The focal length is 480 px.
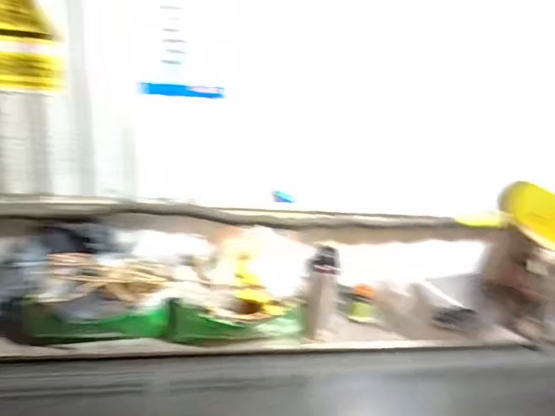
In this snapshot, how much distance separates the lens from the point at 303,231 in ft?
4.30

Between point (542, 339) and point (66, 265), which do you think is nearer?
point (66, 265)

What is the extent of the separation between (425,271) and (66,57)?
103.9cm

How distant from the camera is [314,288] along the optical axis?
1173mm

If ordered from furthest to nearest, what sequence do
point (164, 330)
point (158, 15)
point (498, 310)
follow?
point (498, 310)
point (164, 330)
point (158, 15)

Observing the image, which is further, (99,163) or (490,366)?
(490,366)

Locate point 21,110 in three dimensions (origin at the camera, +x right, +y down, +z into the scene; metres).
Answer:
(-0.549, -0.210, 1.019)

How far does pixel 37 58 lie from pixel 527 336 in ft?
4.30

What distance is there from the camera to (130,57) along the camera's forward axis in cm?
102.7

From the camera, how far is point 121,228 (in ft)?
3.85

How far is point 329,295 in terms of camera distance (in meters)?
1.23

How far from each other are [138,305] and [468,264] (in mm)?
849

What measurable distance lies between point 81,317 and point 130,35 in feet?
2.01

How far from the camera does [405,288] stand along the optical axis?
1.27 m

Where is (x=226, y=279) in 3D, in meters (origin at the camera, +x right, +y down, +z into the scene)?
(-0.121, 0.169, 1.137)

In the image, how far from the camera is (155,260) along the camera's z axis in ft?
3.99

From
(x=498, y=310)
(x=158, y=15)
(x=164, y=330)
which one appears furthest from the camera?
(x=498, y=310)

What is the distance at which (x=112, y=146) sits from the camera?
43.20 inches

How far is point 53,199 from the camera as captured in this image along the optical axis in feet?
3.61

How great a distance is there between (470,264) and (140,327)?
857mm

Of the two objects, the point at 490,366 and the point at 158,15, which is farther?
the point at 490,366

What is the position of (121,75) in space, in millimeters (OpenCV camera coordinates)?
(-342, -291, 1041)

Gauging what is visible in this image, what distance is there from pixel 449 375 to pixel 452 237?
0.40 m
